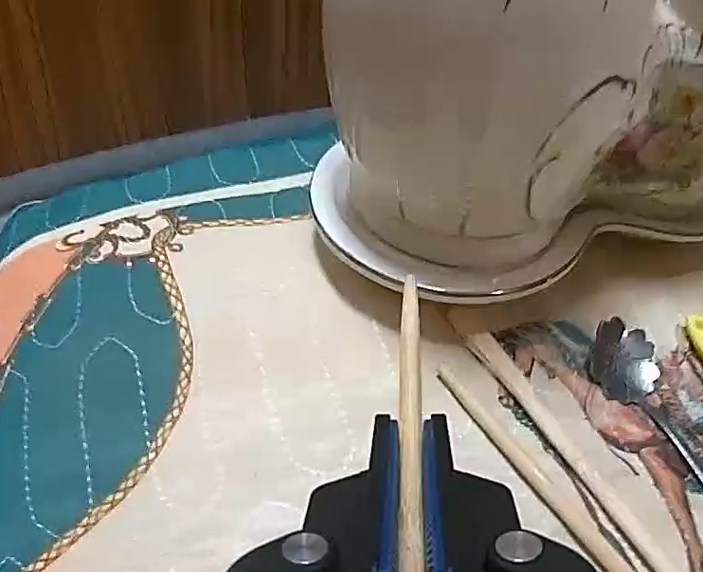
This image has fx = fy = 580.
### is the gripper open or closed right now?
it's closed around a thin wooden stick.

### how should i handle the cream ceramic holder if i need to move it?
lift it gently with a steady grip and set it down softly, since ceramic can chip or break.

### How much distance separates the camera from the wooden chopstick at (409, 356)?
Roughly 14.3 cm

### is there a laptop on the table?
no, there's no laptop in view.

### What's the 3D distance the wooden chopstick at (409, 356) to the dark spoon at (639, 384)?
Roughly 8.8 cm

